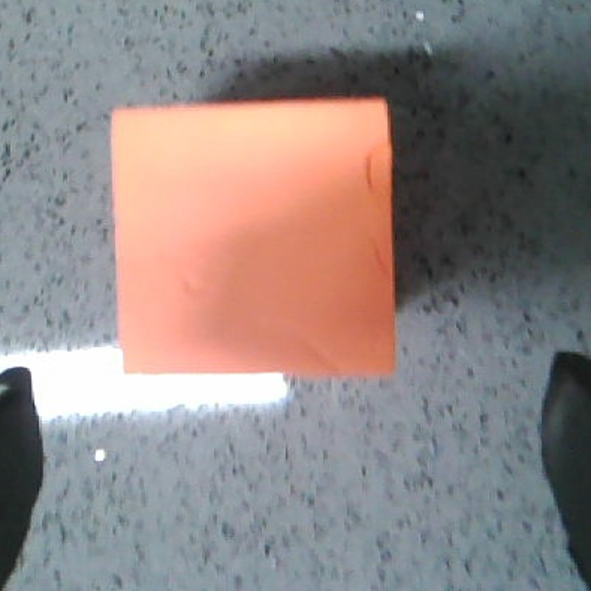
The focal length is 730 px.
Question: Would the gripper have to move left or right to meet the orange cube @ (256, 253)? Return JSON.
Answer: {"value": "left"}

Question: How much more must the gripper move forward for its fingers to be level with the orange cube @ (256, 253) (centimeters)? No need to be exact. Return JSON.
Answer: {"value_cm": 5}

